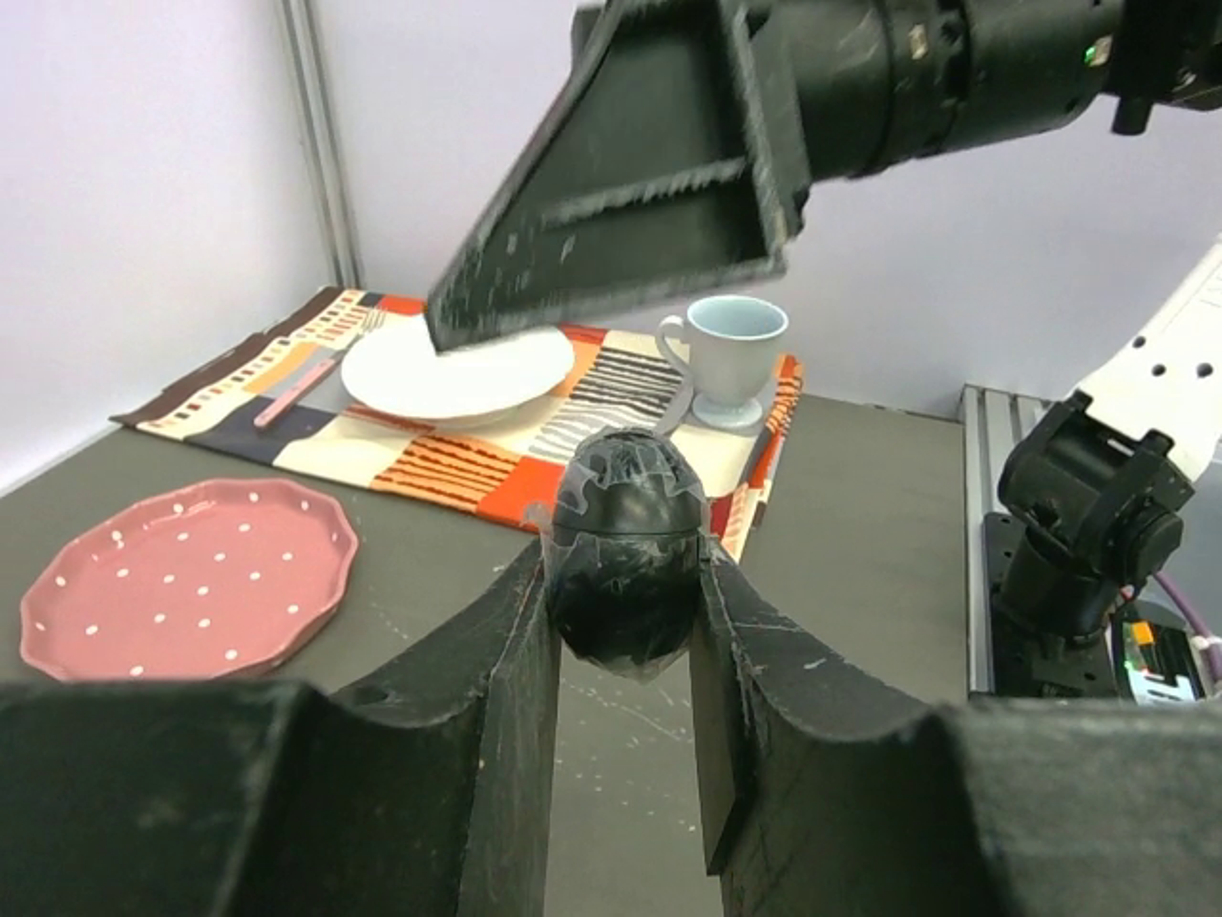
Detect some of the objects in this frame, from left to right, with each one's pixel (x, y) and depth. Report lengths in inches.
- pink polka dot plate: [212, 577]; 19.4 in
- fork with pink handle: [373, 318]; 32.6 in
- striped placemat: [510, 465]; 24.2 in

